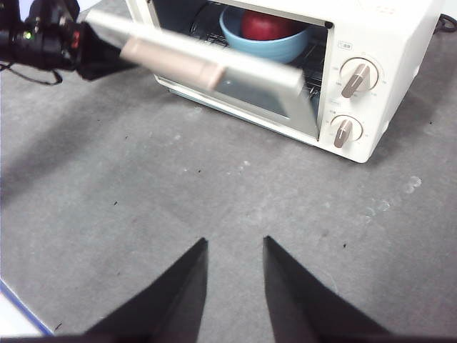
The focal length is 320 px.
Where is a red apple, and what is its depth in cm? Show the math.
Location: (268, 26)
Edges: (241, 23), (291, 34)
Apparent size = sqrt((291 - 241)^2 + (34 - 23)^2) = 51 px
Physical size ≈ 6.4 cm
Distance from the camera = focal length * physical size / apparent size = 320 * 6.4 / 51 = 40.2 cm
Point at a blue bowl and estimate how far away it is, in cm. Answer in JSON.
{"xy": [266, 44], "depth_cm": 37.3}
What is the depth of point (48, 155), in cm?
51.0
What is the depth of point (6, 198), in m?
0.467
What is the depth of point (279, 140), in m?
0.476
